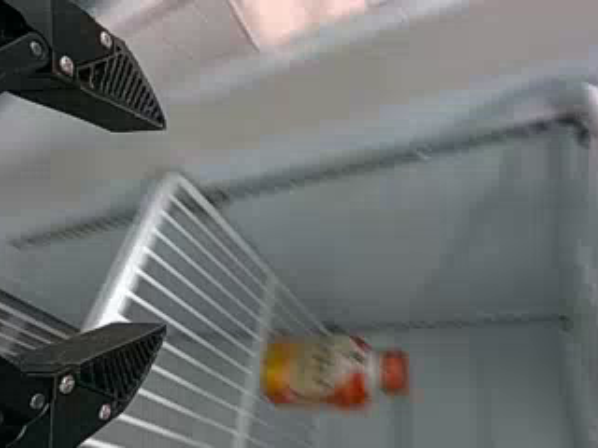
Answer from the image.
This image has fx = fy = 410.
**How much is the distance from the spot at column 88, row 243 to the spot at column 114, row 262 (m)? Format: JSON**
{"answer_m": 0.038}

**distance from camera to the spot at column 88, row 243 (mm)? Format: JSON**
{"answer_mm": 449}

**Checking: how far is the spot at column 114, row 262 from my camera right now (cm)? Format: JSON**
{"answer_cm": 47.4}

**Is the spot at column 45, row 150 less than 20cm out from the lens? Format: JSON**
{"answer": false}

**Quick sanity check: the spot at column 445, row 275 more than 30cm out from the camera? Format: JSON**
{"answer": true}

